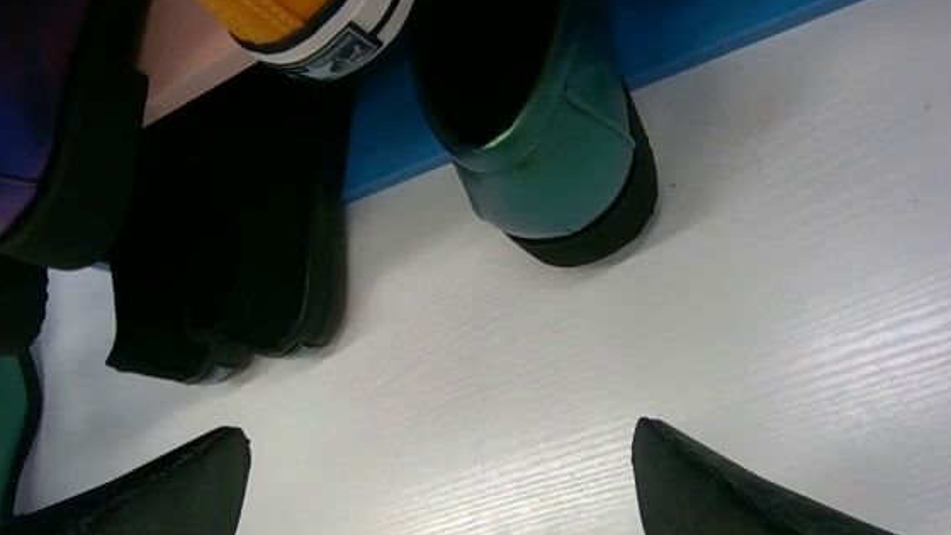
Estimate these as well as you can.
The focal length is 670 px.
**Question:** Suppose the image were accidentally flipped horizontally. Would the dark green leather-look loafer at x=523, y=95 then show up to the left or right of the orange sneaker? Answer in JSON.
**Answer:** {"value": "left"}

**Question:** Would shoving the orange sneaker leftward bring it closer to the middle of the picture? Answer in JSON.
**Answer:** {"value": "no"}

